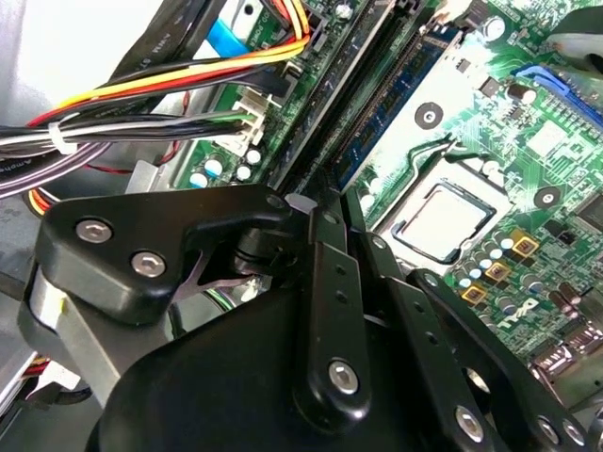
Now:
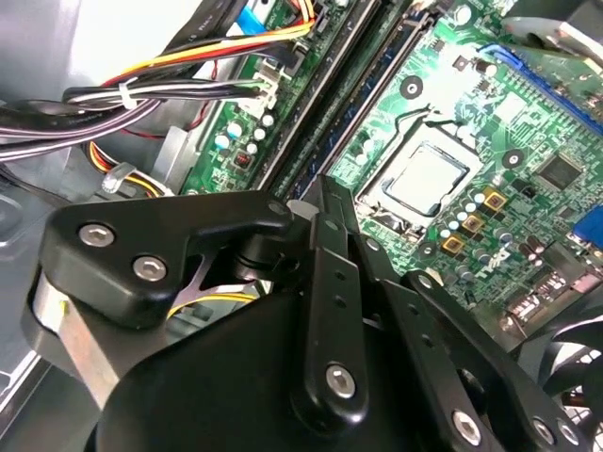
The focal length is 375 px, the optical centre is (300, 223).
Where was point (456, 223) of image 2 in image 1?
[478, 271]
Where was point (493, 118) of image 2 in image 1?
[525, 151]
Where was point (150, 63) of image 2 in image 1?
[91, 96]
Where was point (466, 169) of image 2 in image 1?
[492, 211]
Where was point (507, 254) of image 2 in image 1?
[535, 303]
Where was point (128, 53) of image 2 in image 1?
[85, 73]
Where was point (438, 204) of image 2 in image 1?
[458, 250]
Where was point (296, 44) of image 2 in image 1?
[287, 65]
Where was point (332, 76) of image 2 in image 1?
[332, 105]
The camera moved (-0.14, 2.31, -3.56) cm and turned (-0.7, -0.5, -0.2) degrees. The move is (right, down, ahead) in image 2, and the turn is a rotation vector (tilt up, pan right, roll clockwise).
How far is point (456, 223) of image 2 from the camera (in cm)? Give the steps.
Match in image 1: (478, 271)
Lens distortion: small
Without the rotation = (478, 271) rotated by (0.7, 0.5, 0.2) degrees = (482, 267)
Shift in y = 267 - 223 = 44 px
Pixels from centre = 267 - 223 = 44 px
Depth = (focal length * move down - pixels from centre * move ahead) / shift = (375 * 2.31 - 44 * (-3.56)) / 44 = (866.25 - (-156.64)) / 44 = 1022.89 / 44 = 23.2 cm
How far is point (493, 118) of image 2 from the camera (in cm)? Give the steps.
Match in image 1: (525, 151)
Lens distortion: small
Without the rotation = (525, 151) rotated by (0.7, 0.5, 0.2) degrees = (530, 147)
Shift in x = 530 - 493 = 37 px
Pixels from centre = 530 - 300 = 230 px
Depth = (focal length * move right - pixels from centre * move ahead) / shift = (375 * (-0.14) - 230 * (-3.56)) / 37 = (-52.5 - (-818.8)) / 37 = 766.3 / 37 = 20.7 cm
